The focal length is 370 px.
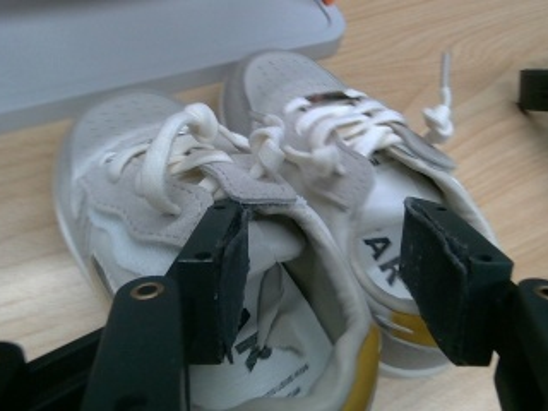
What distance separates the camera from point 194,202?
0.319ft

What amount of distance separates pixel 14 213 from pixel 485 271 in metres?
0.18

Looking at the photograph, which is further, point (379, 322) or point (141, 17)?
point (141, 17)

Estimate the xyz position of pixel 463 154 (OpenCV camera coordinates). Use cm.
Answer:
(11.0, -2.9, 21.0)

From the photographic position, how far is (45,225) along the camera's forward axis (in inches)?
6.33

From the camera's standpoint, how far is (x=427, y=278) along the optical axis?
0.280ft

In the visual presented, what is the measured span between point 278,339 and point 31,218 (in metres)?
0.12

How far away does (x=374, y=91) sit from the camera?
0.729ft

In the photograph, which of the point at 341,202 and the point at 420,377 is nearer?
the point at 341,202

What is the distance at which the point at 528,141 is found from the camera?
222 mm

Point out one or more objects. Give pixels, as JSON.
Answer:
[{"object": "shoes", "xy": [285, 172]}]

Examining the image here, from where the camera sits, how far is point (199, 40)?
0.21 meters

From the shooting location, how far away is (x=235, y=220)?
0.292ft

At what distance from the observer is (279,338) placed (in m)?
0.12

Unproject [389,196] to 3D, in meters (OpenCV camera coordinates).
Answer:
(0.041, -0.003, 0.129)

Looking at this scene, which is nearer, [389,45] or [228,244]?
[228,244]

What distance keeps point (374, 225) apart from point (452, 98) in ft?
0.50
